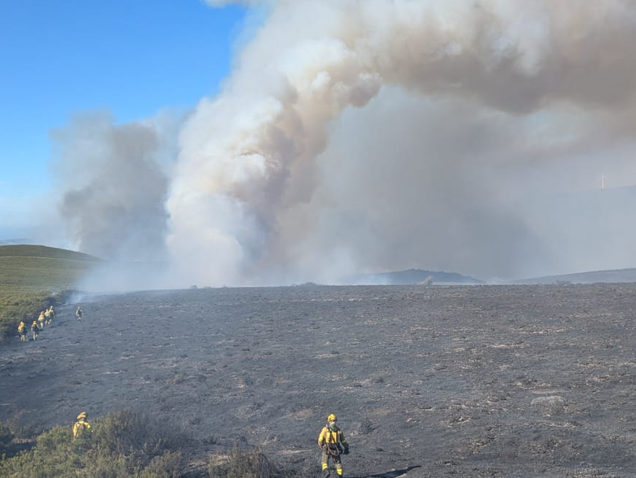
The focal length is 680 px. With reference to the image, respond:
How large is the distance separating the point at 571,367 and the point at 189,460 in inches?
556

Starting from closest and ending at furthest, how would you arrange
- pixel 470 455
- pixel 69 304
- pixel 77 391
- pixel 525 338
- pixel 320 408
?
pixel 470 455
pixel 320 408
pixel 77 391
pixel 525 338
pixel 69 304

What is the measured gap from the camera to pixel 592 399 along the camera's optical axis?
1930 cm

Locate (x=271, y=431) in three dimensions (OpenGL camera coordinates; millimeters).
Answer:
(-1232, -5218, -18277)

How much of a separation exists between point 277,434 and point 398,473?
4559mm

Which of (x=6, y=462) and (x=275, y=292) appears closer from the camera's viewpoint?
(x=6, y=462)

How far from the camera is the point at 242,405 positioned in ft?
69.6

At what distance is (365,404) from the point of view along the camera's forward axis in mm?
20377

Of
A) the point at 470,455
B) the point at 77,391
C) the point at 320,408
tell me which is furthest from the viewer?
the point at 77,391

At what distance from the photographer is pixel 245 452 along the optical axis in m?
15.5

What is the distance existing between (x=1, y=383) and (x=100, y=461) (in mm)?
13407

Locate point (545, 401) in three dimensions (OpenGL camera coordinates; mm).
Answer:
(6586, -4706, -19407)

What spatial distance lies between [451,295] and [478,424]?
105 feet

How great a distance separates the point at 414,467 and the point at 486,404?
5.52 meters

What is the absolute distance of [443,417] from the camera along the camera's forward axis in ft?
60.6

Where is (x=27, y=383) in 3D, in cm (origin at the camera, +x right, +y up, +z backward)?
(-1109, -554, -2617)

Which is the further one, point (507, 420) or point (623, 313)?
point (623, 313)

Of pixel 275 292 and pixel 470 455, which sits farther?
pixel 275 292

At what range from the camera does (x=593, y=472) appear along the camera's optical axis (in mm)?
13683

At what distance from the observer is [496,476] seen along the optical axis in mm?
13811

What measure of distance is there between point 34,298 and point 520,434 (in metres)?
47.7

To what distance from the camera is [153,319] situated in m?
42.1

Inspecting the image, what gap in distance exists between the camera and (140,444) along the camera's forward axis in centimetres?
1667
